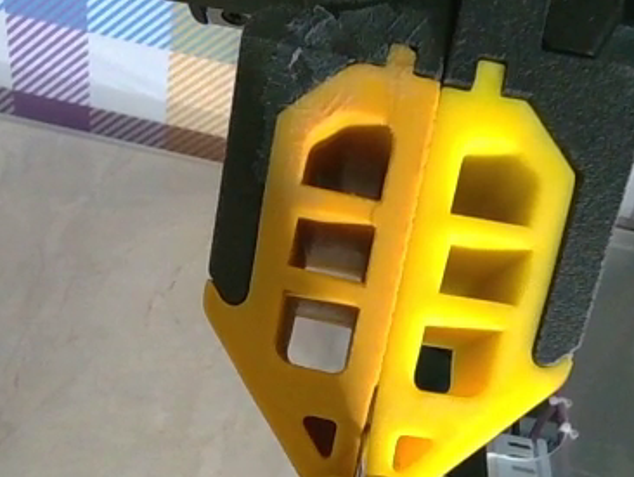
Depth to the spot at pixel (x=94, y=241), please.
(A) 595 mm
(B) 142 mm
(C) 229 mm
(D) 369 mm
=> A
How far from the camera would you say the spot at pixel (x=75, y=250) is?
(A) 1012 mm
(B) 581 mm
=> B
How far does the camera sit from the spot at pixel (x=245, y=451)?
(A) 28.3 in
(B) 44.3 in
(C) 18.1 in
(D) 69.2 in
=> C
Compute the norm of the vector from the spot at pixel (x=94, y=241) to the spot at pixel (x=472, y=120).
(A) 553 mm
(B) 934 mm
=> A
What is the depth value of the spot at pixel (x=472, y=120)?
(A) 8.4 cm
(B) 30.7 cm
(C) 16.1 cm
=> A
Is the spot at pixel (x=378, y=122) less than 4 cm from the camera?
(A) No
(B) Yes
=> A
